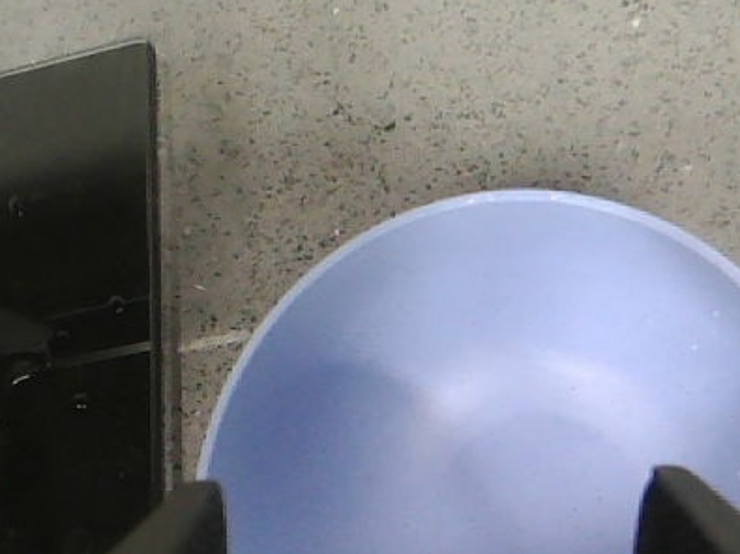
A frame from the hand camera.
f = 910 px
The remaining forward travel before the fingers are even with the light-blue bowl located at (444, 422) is 15.0 cm.
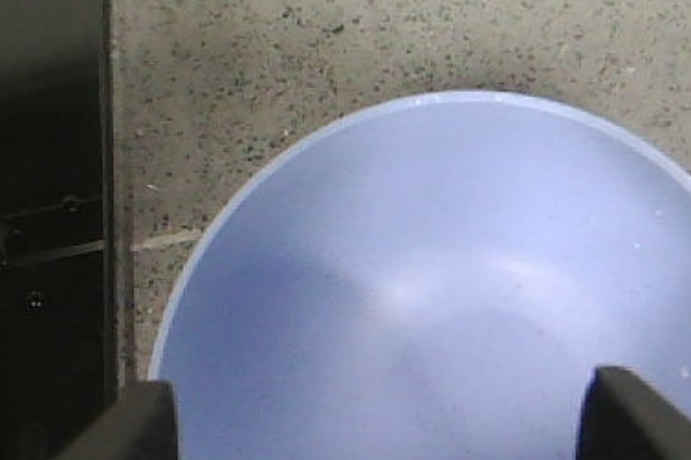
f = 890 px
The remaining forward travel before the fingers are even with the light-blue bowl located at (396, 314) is 15.1 cm.
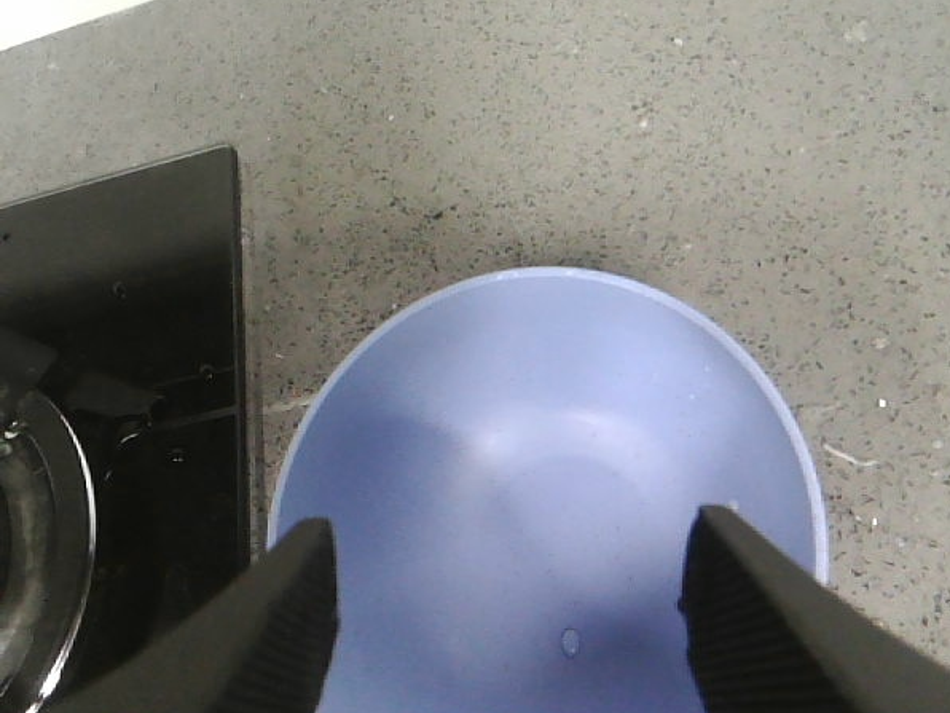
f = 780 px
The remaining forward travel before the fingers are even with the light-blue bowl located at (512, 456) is 15.3 cm.
